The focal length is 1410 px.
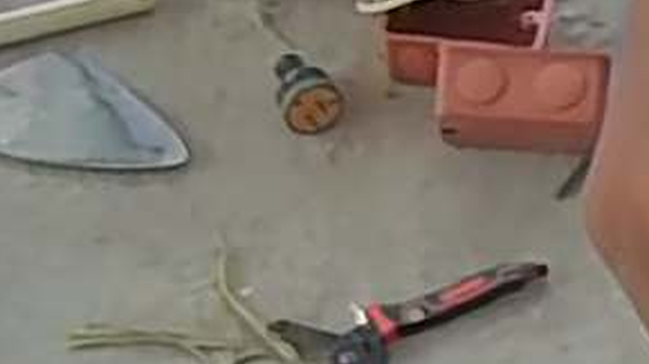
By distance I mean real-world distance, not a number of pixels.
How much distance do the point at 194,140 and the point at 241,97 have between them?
45mm

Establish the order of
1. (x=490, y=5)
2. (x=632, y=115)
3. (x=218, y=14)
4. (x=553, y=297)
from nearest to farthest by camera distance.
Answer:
(x=632, y=115) → (x=553, y=297) → (x=490, y=5) → (x=218, y=14)

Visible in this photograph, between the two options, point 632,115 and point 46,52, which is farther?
point 46,52

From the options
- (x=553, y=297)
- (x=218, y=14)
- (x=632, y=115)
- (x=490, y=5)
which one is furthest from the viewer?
(x=218, y=14)

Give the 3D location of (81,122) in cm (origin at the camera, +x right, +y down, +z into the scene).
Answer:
(-15.5, -3.8, 90.7)

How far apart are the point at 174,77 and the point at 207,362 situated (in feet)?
0.755

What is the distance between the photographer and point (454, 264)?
821 mm

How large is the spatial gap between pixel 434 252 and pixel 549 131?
0.098m

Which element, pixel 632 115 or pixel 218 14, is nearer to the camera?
pixel 632 115

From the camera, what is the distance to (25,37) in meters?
0.963

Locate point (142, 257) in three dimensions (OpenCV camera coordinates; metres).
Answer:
(-0.108, 0.045, 0.842)

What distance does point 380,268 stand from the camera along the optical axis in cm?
82.4

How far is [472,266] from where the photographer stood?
0.817 meters

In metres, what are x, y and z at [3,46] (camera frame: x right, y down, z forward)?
(-0.216, -0.091, 0.961)

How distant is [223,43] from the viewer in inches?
37.76

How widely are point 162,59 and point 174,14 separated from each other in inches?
1.63

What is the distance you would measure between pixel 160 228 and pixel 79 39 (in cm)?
17.9

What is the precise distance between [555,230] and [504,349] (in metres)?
0.089

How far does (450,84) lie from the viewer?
0.835m

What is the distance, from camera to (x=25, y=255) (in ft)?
2.802

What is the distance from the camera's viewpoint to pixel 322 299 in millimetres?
812

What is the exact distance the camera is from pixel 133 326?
0.810m

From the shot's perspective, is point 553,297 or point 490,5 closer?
point 553,297
